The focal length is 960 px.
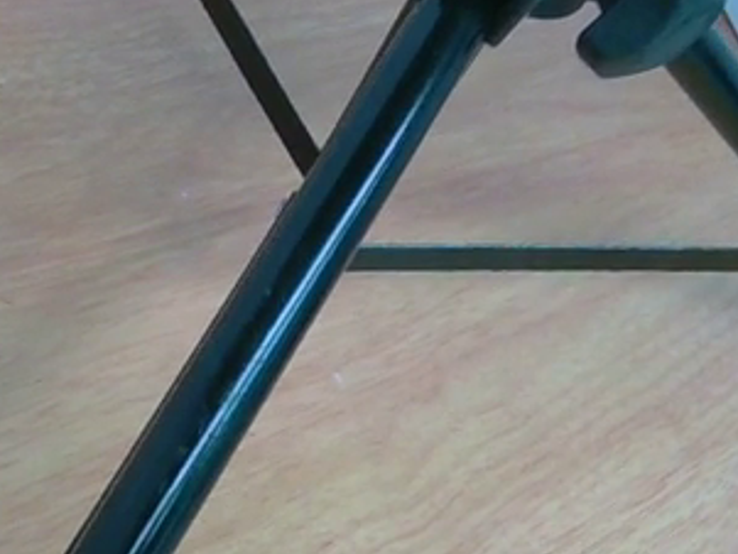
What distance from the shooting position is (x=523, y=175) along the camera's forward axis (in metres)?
0.384

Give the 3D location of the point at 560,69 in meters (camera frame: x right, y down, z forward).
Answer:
(0.083, -0.091, 0.437)

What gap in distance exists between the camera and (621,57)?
169 mm

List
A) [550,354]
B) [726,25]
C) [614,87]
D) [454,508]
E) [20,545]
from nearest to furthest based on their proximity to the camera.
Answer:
[20,545] < [454,508] < [550,354] < [614,87] < [726,25]

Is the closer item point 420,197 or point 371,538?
point 371,538

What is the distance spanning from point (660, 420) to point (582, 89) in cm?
16.3

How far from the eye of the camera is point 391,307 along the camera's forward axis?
1.036 ft

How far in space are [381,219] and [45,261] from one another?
11.9 centimetres

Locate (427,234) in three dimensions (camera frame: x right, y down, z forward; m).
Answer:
(0.020, -0.015, 0.342)

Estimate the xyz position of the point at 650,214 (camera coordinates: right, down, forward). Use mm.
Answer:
(113, -25, 404)

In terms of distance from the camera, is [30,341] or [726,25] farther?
[726,25]

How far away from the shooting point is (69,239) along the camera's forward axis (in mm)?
277

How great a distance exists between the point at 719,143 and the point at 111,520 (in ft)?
1.275

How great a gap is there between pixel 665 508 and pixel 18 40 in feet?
0.859

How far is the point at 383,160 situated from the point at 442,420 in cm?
16.0

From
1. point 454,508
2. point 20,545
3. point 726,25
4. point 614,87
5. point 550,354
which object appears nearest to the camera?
point 20,545

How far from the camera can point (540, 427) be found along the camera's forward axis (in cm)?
31.4

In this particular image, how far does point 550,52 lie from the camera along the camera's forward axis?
17.38 inches

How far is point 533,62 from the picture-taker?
43.2 centimetres

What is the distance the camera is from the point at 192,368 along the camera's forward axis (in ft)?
0.471

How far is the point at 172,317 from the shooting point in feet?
0.909

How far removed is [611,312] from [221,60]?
0.555 feet

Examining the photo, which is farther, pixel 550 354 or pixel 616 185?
pixel 616 185
